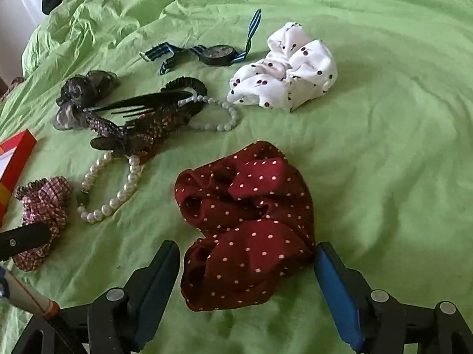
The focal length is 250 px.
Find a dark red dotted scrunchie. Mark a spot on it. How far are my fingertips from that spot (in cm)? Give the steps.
Where the fingertips would meet: pixel (248, 247), depth ≈ 12.9 cm
Dark red dotted scrunchie: pixel (246, 220), depth ≈ 12.0 cm
Ahead = object depth − fingertip depth = 12.0 − 12.9 = -0.9 cm
Right of the fingertips ≈ -0.1 cm
Down from the fingertips ≈ -1.6 cm
Total distance = √(ahead² + right² + down²) = √((-0.9)² + (-0.1)² + (-1.6)²) = 1.8 cm
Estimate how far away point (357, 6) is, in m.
0.254
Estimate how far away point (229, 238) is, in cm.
10.9
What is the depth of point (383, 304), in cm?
6.5
